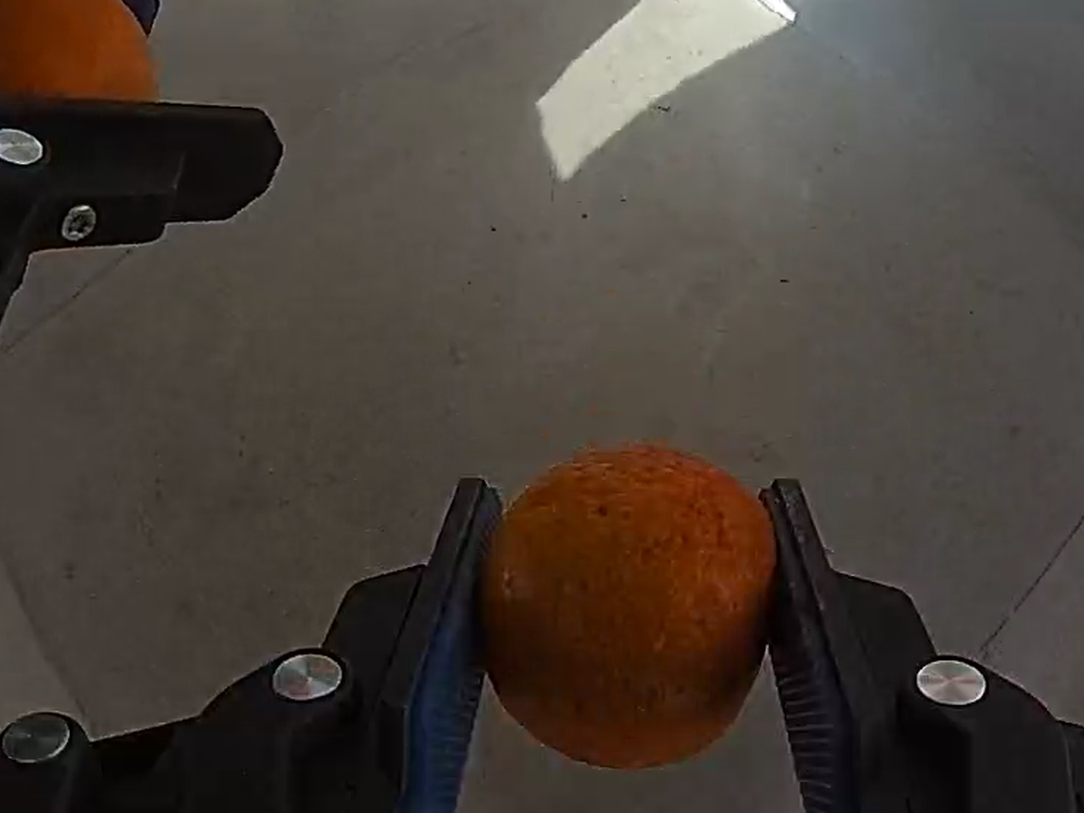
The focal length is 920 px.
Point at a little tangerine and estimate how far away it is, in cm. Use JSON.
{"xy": [624, 581], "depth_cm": 9.2}
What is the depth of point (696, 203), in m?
0.257
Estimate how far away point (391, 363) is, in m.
0.232
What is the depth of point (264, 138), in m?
0.127
